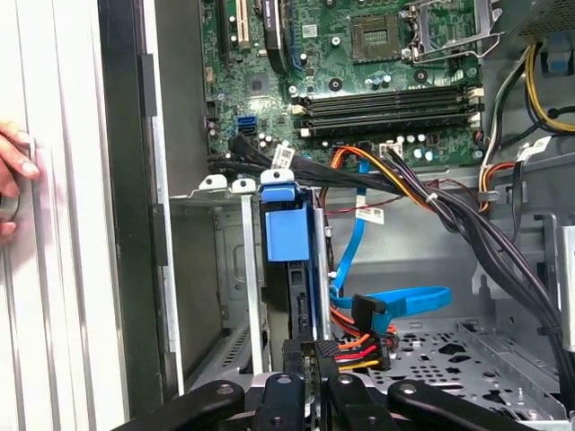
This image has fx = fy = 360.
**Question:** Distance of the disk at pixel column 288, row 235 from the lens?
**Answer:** 7.3 in

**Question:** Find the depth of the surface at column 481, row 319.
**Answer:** 12.8 in

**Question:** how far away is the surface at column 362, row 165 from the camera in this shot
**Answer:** 11.2 in

